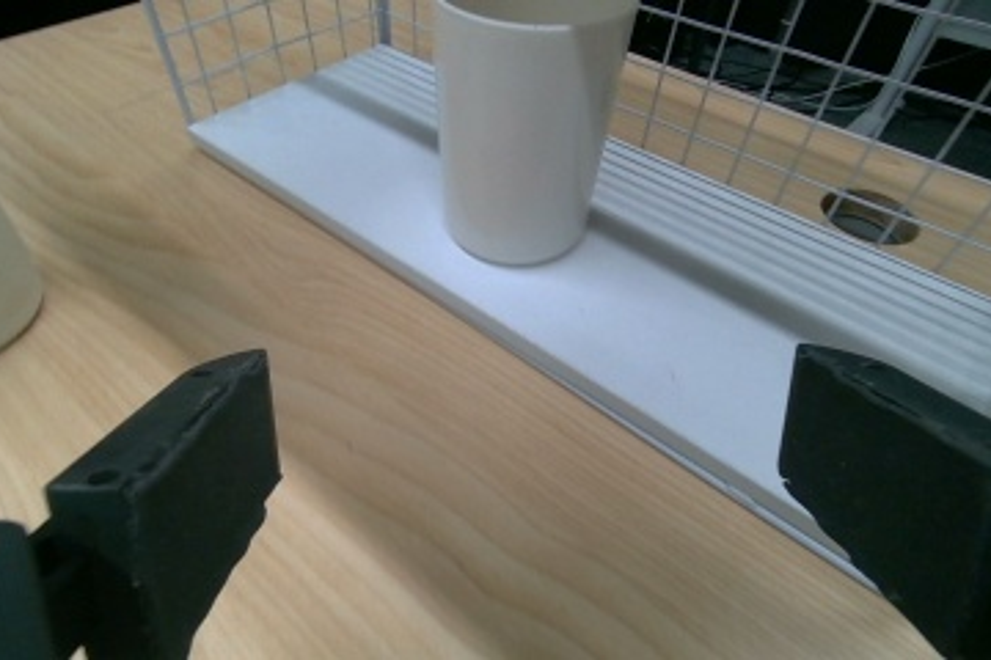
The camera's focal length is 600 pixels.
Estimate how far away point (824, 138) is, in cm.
37.4
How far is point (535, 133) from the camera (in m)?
0.210
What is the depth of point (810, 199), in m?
0.329
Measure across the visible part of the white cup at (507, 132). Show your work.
Physical span ≈ 6.1 cm
Opposite edges: (441, 132), (604, 132)
Span in pixels = 604 - 441 = 163 px
